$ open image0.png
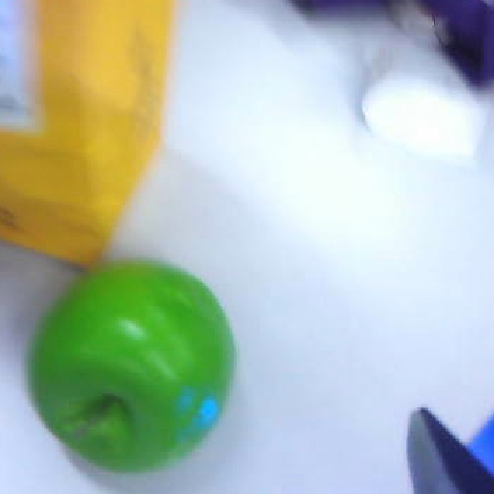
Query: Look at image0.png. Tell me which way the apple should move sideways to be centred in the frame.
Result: right
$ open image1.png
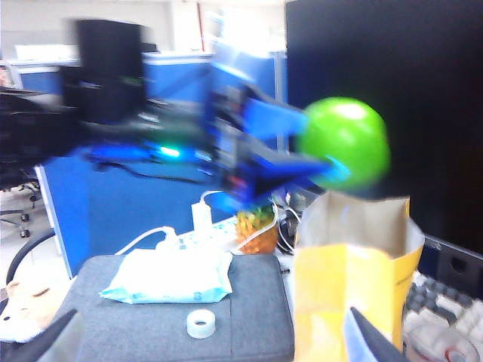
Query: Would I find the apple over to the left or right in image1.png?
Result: right
